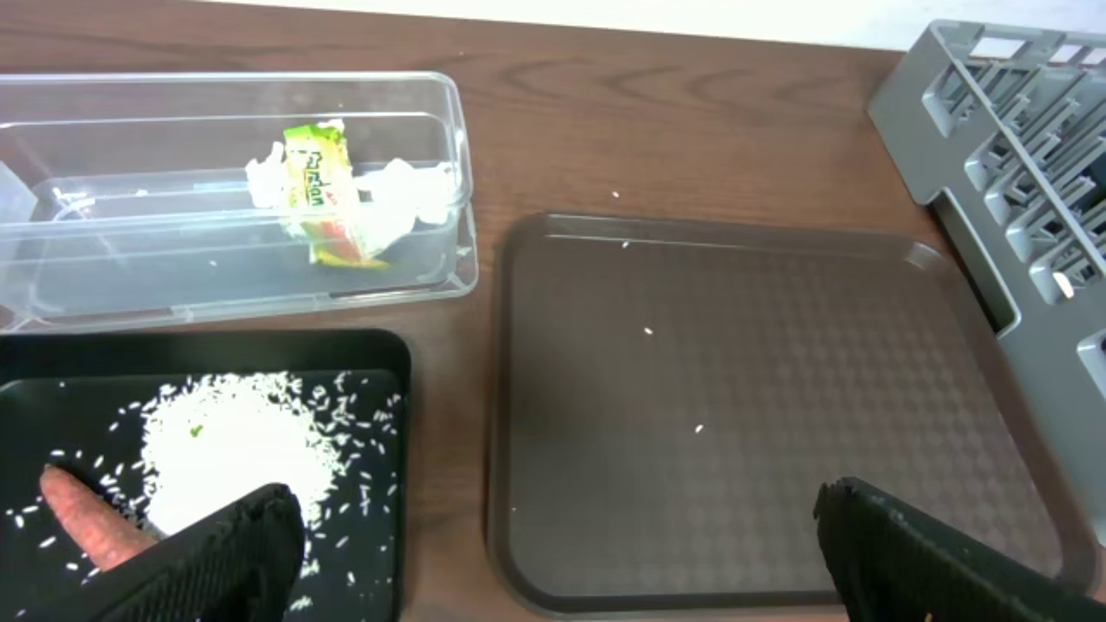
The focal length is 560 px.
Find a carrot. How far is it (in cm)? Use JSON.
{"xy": [109, 538], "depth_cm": 29.9}
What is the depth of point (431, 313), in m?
0.422
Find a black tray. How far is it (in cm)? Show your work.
Location: (792, 337)
Edges: (495, 415), (1027, 415)
Size in the image = 1027 - 495 = 532 px
Real size ≈ 40.2 cm
Depth = focal length · real size / size in the image = 560 · 40.2 / 532 = 42.3 cm
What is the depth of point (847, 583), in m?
0.087
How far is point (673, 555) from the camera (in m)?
0.350
